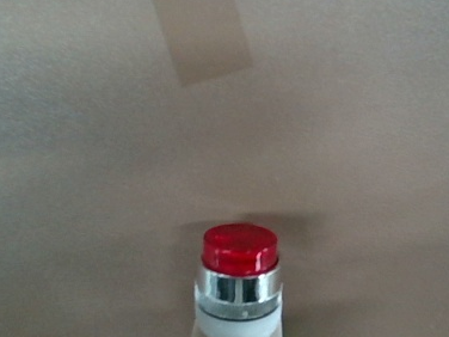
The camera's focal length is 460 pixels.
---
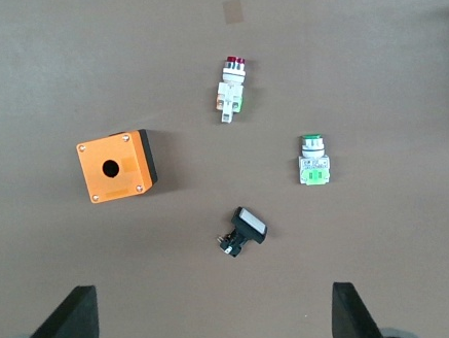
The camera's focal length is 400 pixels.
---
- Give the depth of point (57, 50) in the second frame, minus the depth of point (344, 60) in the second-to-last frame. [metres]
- 0.398 metres.
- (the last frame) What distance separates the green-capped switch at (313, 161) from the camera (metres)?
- 0.508 metres.
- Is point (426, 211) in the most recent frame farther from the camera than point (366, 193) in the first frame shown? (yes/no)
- Yes.
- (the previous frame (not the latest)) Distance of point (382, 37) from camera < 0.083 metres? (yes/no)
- No.
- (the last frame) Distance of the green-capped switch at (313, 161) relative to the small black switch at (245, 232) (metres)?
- 0.129 metres.
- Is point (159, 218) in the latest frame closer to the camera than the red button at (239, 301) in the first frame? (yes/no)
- No.
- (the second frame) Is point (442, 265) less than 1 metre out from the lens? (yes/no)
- Yes.
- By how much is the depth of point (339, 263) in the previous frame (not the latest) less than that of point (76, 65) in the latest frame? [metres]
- 0.381 metres.
